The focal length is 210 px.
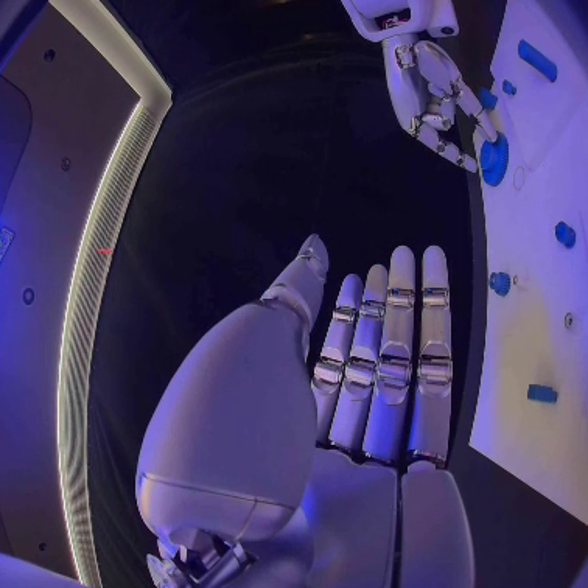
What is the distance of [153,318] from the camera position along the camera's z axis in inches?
29.74

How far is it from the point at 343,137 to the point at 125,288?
1.130 metres

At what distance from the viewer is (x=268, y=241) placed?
2.083 feet

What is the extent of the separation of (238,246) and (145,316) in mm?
508

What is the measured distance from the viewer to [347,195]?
0.576 metres

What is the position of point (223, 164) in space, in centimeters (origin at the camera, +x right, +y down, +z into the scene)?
(-29.1, -44.5, 81.7)

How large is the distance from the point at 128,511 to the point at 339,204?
1.336 metres

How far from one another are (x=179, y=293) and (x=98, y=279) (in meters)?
0.840

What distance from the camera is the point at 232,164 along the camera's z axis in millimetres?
793

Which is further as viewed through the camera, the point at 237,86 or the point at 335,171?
the point at 237,86

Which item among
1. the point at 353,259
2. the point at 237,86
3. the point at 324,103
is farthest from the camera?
the point at 237,86

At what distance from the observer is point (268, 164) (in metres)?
0.719

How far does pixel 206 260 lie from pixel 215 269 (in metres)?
0.062

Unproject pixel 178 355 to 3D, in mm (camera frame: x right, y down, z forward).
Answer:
(-404, 165, 662)

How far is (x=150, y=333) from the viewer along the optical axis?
2.441 feet

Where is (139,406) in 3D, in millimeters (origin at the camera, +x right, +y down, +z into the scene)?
(-640, 359, 683)

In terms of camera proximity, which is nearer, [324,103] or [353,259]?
[353,259]

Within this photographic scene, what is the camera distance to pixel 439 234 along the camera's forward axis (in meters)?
0.439

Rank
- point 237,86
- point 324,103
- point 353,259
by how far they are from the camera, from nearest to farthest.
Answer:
point 353,259 → point 324,103 → point 237,86

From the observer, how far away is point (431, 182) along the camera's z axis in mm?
502

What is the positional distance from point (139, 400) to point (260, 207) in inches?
30.67

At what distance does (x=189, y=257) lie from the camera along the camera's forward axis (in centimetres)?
75.1
